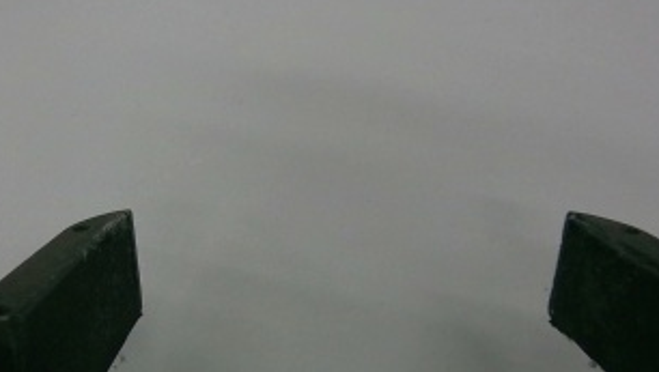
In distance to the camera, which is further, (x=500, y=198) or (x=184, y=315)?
(x=500, y=198)

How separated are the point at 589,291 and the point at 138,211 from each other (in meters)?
0.10

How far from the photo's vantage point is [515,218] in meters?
0.13

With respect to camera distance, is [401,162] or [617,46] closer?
[401,162]

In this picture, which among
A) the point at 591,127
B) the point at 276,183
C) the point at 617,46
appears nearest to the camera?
the point at 276,183

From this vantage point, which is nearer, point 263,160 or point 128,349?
point 128,349

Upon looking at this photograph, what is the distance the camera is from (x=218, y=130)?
5.48 inches

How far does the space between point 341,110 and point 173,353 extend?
86 millimetres

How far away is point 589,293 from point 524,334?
0.04 metres

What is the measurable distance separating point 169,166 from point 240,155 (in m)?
0.02

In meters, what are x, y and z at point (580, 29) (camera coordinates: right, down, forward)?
(0.093, -0.059, 0.181)

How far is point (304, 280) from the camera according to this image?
0.12 m

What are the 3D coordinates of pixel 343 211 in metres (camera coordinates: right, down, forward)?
(0.004, 0.007, 0.129)

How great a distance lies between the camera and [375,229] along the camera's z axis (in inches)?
4.99

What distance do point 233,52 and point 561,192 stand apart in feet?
0.36

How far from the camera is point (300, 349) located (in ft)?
0.35

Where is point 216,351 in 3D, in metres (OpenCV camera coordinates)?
(-0.026, 0.038, 0.105)

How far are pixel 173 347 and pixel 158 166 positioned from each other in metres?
0.05

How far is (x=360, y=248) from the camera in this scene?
12.3 cm

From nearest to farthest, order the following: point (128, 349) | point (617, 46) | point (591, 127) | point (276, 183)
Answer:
point (128, 349) → point (276, 183) → point (591, 127) → point (617, 46)

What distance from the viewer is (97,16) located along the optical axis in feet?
0.53

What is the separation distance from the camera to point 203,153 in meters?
0.13

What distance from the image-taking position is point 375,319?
0.11 meters
